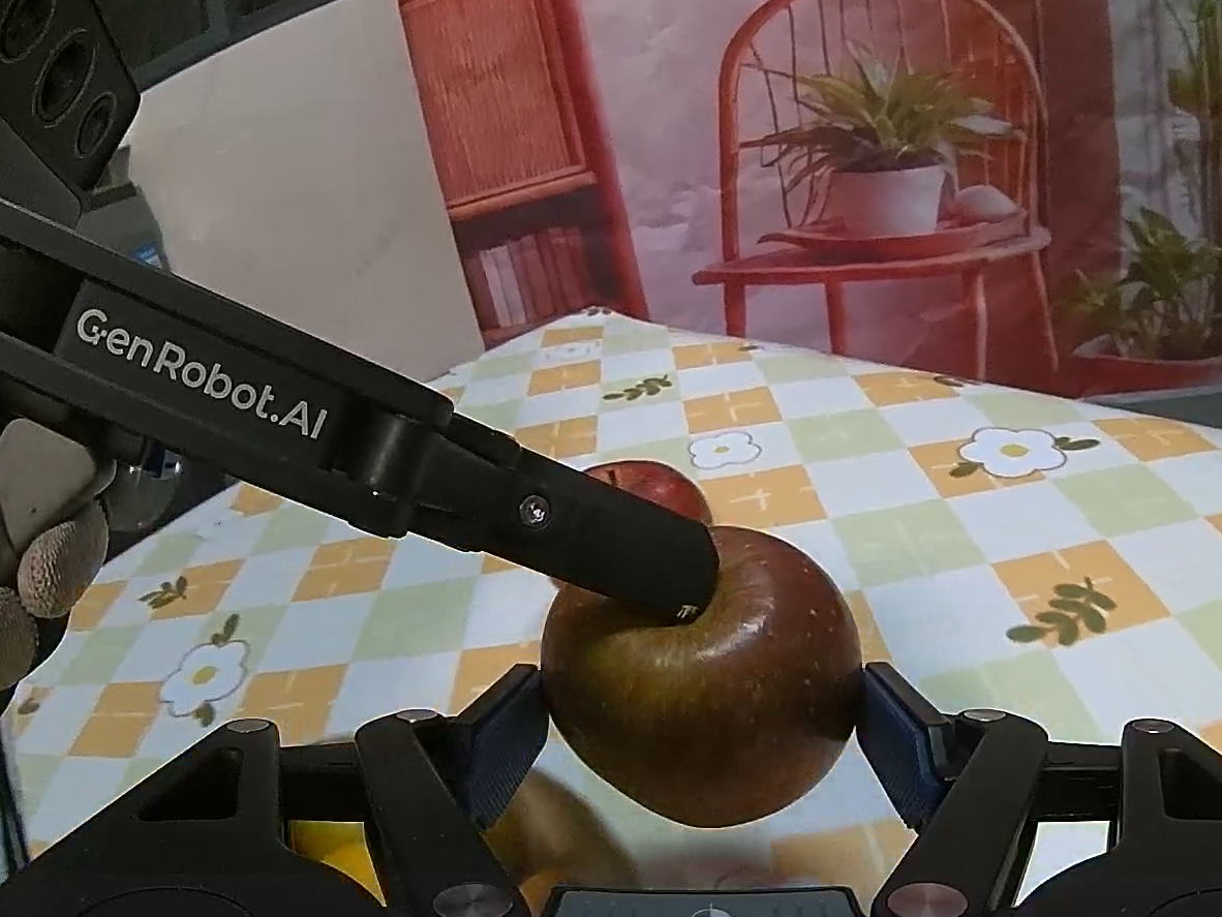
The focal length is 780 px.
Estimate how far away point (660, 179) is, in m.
0.850
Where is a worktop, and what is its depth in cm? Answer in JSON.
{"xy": [1100, 519], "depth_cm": 31.4}
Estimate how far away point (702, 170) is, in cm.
84.9
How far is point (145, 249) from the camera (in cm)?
104.7
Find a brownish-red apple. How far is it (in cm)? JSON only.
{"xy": [702, 690], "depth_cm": 12.0}
